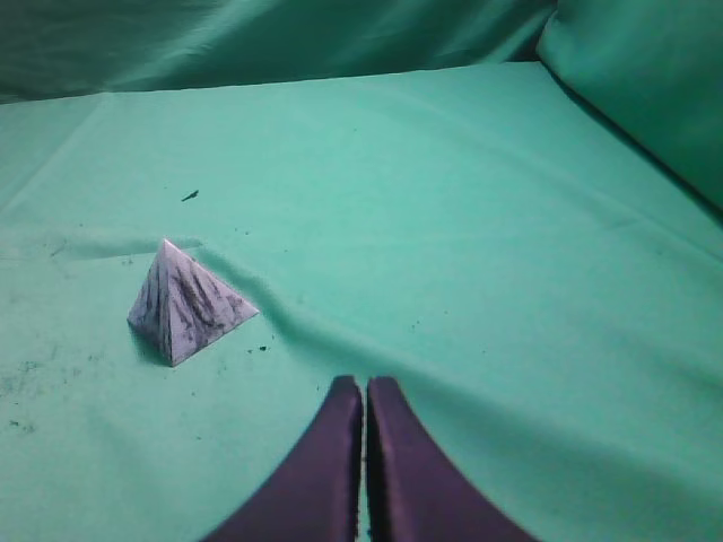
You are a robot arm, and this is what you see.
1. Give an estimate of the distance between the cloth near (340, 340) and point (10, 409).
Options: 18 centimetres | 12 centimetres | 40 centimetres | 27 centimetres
18 centimetres
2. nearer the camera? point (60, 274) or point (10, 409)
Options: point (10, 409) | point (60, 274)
point (10, 409)
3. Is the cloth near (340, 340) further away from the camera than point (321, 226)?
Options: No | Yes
No
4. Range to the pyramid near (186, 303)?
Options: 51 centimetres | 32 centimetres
32 centimetres
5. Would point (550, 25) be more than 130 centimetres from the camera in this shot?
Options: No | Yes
No
